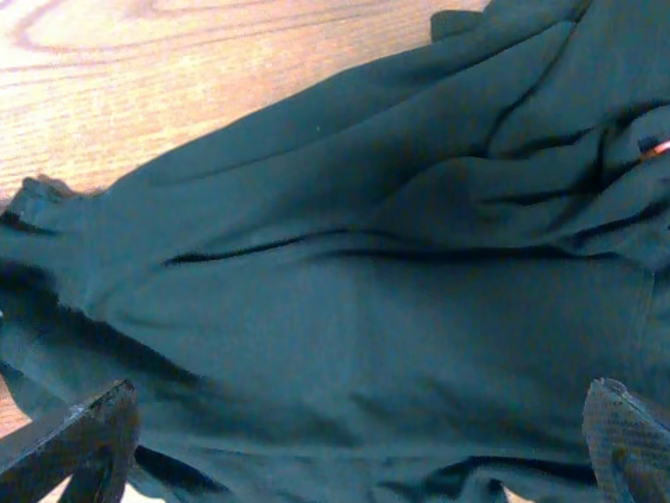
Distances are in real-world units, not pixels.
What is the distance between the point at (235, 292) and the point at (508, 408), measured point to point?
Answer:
0.181 meters
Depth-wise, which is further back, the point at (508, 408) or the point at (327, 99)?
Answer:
The point at (327, 99)
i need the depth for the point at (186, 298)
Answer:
0.291 meters
